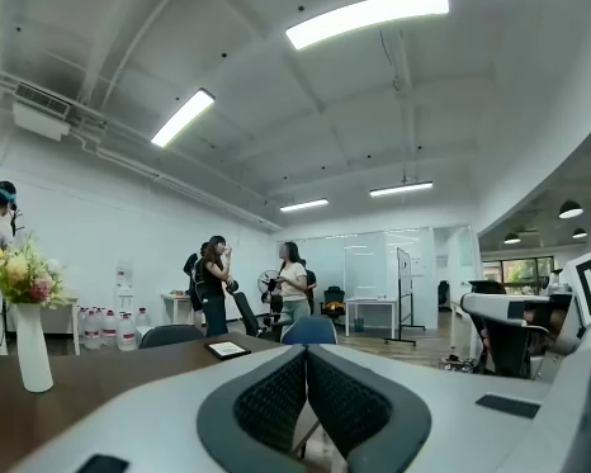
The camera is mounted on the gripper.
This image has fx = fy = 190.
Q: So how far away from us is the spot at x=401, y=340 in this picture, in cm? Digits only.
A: 264.7
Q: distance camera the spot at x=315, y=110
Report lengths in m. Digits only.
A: 2.753
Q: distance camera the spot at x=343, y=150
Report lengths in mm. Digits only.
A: 3648
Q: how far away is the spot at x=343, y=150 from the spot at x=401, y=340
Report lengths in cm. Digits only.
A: 368.4
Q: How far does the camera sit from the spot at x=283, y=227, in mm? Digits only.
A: 5800
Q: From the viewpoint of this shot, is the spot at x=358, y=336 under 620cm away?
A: yes
